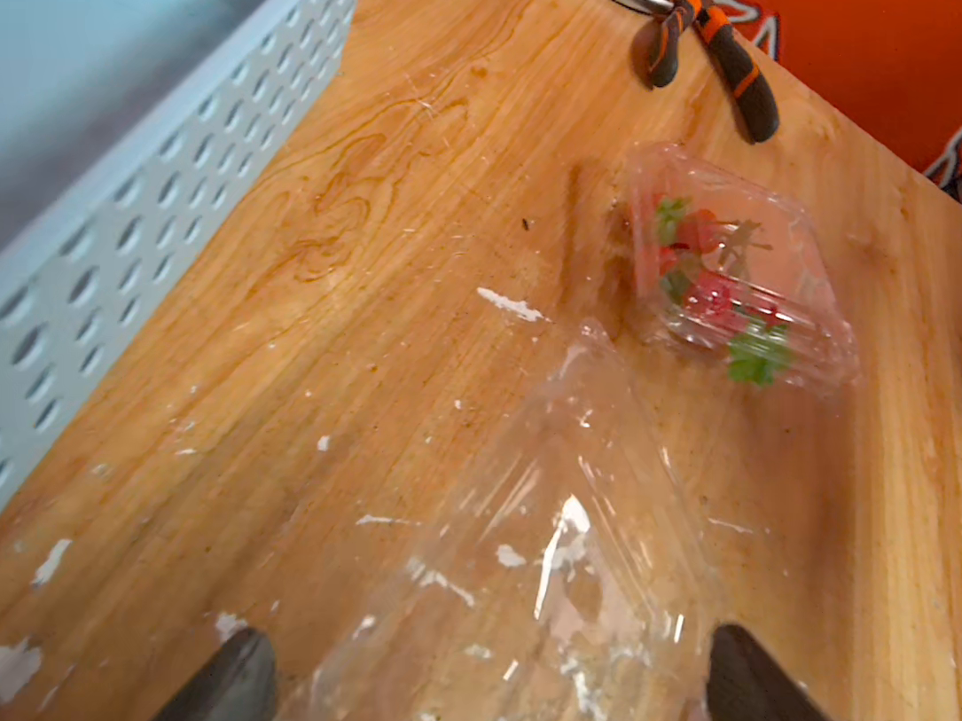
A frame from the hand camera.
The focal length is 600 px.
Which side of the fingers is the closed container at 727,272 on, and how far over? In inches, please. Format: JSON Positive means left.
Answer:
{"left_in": -3.7}
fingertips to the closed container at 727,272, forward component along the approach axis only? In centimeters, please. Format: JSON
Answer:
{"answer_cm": 15.4}
